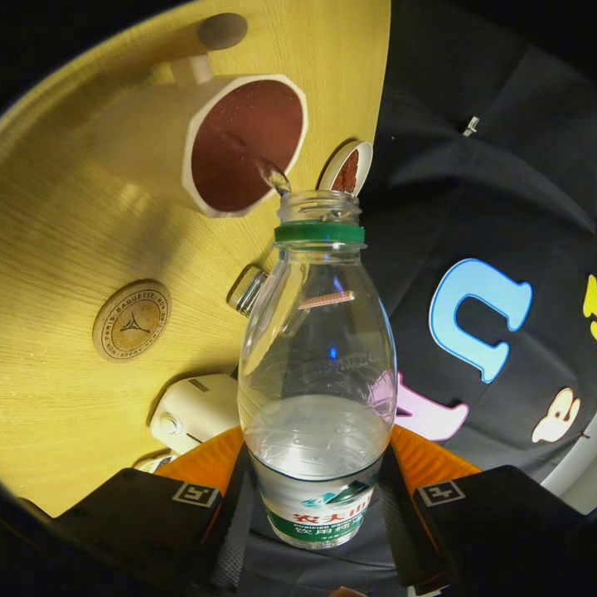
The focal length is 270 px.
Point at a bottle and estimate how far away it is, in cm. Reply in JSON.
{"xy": [317, 359], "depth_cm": 8.5}
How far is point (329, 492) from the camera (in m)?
0.084
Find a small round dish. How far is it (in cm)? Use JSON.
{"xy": [358, 146], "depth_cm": 43.9}
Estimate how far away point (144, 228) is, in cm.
18.3
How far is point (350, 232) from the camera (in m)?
0.089
